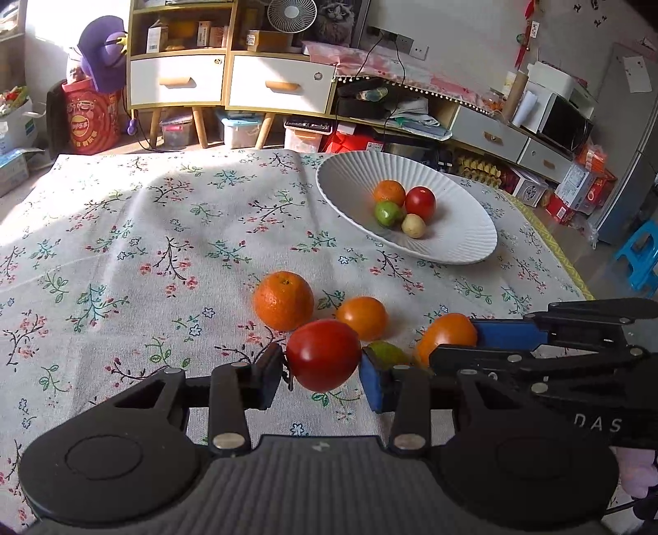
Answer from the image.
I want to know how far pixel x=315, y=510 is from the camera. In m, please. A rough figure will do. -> 0.04
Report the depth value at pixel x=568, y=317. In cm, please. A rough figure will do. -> 14
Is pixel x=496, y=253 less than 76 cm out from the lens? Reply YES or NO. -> YES
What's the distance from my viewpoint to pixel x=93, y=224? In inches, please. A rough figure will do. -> 10
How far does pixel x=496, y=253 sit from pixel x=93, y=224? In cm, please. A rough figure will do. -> 46
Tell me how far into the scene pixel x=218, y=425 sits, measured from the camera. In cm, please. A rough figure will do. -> 7
